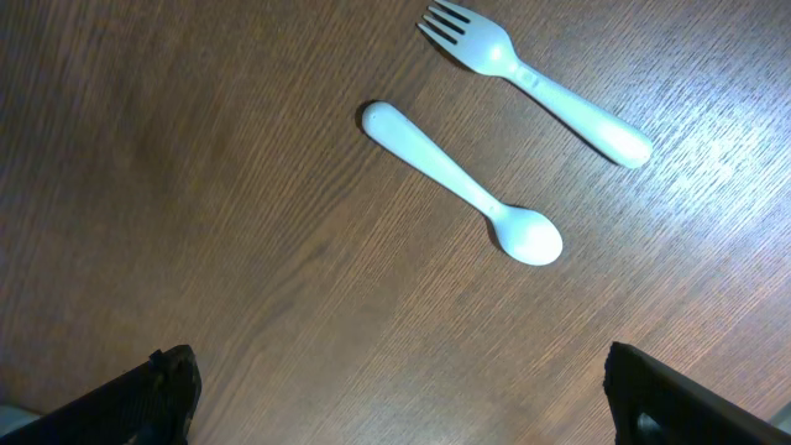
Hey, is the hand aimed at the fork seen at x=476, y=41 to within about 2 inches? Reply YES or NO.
NO
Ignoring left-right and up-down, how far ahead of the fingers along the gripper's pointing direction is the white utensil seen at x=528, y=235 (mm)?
160
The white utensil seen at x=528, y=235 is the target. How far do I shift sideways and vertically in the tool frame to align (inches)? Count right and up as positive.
+3.4, -1.8
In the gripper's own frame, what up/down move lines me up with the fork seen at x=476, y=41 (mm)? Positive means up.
+70
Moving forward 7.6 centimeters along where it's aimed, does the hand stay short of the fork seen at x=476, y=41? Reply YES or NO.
YES
